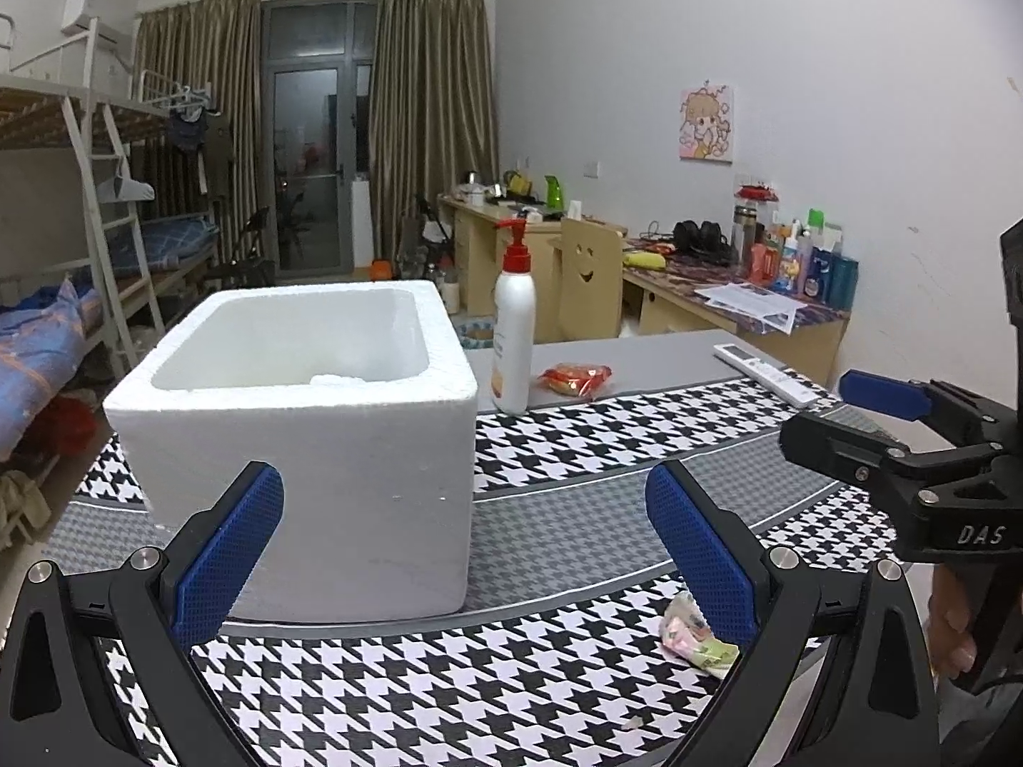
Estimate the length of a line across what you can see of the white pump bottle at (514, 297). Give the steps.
Actual span ≈ 20.0 cm
Opposite edges: (511, 414), (517, 218)
Apparent span = sqrt((517 - 511)^2 + (414 - 218)^2) = 196 px
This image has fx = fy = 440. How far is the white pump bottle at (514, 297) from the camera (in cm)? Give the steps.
Distance = focal length * actual span / apparent span = 440 * 20.0 / 196 = 44.9 cm
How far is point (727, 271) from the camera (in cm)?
119.5
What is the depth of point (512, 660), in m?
0.20
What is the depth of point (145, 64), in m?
2.59
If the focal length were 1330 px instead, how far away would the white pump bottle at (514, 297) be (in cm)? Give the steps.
Distance = focal length * actual span / apparent span = 1330 * 20.0 / 196 = 135.7 cm
